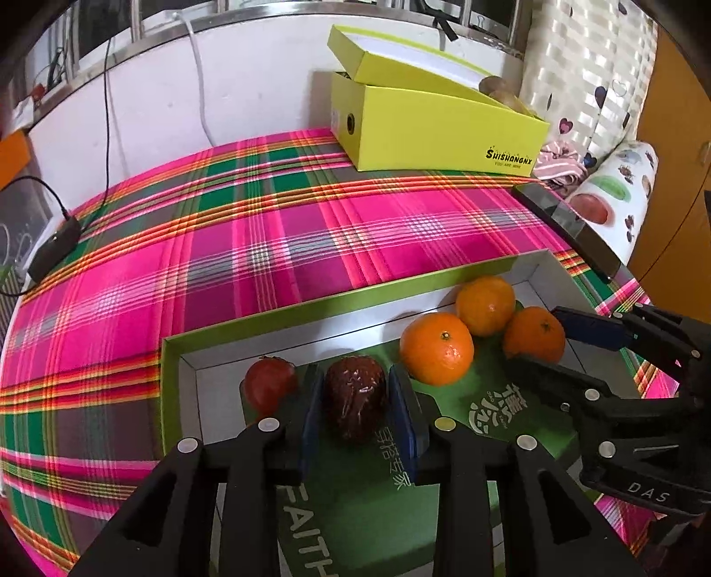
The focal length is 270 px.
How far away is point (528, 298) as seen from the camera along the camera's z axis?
0.17 metres

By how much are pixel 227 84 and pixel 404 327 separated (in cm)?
43.1

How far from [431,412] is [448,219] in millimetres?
188

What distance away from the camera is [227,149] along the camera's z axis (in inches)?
12.24

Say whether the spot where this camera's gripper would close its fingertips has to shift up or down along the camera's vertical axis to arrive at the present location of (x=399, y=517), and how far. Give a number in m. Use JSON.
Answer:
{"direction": "down", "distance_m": 0.064}

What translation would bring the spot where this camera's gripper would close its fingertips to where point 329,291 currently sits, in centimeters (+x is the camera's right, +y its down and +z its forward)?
(-1.6, -4.1, 3.9)

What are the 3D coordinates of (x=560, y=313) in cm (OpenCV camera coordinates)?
(12.6, 0.7, 13.3)

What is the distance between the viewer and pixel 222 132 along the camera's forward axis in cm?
34.7

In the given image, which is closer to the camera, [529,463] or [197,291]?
[529,463]

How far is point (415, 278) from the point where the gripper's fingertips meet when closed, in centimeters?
5.5

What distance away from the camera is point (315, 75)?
31.9 cm

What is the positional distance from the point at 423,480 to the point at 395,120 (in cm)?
28.3

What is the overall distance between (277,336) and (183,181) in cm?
26.5

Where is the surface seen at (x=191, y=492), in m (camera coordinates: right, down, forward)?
(-0.041, 0.048, 0.047)

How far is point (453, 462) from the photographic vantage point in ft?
0.20

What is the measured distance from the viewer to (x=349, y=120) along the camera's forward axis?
0.825 ft

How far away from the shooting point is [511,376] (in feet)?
0.39

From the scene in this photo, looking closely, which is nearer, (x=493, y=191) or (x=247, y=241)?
(x=247, y=241)

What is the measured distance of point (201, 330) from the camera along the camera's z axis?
11.0 centimetres

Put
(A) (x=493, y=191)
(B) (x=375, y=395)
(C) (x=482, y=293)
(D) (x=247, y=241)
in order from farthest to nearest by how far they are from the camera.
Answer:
(A) (x=493, y=191) → (D) (x=247, y=241) → (C) (x=482, y=293) → (B) (x=375, y=395)

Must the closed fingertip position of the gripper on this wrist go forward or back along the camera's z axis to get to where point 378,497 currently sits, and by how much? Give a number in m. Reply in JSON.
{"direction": "back", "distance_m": 0.029}

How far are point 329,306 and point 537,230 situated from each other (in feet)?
0.80

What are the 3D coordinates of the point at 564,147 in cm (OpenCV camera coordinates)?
(52.9, -39.0, 45.6)

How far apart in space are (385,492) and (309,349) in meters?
0.08

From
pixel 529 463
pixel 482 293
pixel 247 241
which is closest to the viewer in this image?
pixel 529 463

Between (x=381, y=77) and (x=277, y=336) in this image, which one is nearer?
(x=277, y=336)

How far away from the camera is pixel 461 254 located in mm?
200
